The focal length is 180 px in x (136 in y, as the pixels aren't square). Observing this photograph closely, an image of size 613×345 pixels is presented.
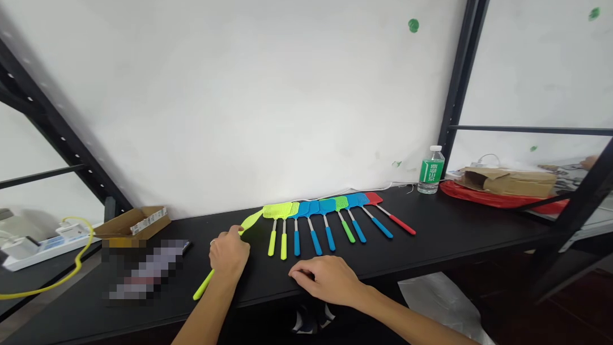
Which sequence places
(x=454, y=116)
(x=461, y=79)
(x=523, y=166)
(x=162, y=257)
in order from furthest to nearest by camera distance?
(x=523, y=166), (x=454, y=116), (x=461, y=79), (x=162, y=257)

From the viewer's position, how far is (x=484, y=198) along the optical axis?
518 millimetres

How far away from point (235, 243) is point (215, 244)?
0.04 metres

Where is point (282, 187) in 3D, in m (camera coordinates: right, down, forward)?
(-0.086, 0.077, 0.678)

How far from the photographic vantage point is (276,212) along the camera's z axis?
1.999 ft

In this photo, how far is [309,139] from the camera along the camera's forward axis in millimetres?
630

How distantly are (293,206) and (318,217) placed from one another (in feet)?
0.41

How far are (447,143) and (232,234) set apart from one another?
832 mm

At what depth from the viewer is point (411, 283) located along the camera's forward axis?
96.3 cm

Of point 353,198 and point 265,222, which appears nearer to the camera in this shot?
point 265,222

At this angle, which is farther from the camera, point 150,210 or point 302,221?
point 150,210

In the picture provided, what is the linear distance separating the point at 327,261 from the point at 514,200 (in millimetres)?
586

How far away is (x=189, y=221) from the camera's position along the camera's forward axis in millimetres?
653

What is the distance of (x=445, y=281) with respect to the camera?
0.91 metres

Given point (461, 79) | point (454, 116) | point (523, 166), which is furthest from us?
point (523, 166)

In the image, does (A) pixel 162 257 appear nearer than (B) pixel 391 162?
Yes

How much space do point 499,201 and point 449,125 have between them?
0.36 m

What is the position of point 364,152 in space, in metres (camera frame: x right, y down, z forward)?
(0.220, -0.096, 0.669)

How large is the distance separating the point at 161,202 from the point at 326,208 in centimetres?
57.8

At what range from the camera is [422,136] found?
0.67 m

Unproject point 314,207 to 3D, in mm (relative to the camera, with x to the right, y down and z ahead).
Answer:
(30, 162, 623)

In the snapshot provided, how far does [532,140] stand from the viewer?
2.616ft

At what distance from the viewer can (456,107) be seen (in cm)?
60.3
